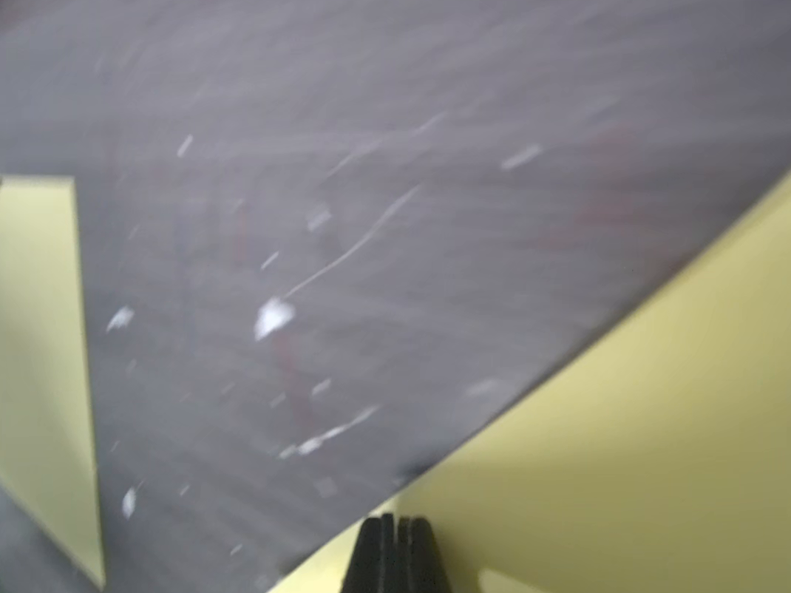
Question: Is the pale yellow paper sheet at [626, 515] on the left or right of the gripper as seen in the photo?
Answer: Right.

